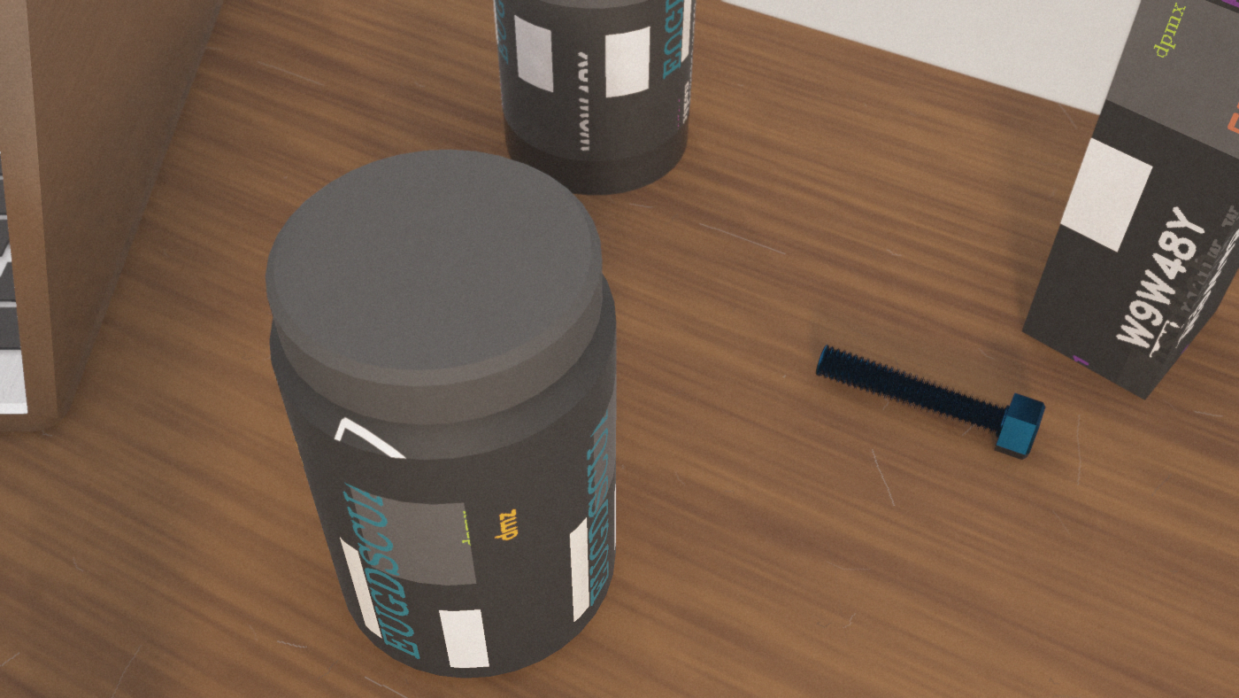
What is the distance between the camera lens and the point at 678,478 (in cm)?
34.7

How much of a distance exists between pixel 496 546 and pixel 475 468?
0.093 feet

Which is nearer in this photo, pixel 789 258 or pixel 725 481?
pixel 725 481

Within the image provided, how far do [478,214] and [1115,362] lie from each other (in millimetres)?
209

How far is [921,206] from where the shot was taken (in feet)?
1.383

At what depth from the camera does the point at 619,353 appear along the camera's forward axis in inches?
14.85

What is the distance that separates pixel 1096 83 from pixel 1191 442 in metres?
1.514

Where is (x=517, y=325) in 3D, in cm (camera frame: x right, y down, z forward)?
(-1.9, -0.4, 23.1)

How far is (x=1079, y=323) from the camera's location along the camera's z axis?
0.365 metres

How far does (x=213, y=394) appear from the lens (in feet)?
1.201

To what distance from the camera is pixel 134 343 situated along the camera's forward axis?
37.9 centimetres

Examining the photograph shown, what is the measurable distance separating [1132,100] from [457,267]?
0.591 ft

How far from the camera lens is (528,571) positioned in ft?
0.894

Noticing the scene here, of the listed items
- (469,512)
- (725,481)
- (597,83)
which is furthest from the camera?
(597,83)

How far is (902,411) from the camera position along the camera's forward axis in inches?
14.29

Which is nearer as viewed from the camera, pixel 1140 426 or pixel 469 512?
pixel 469 512

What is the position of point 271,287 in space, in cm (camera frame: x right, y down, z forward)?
(-6.6, -1.2, 23.8)
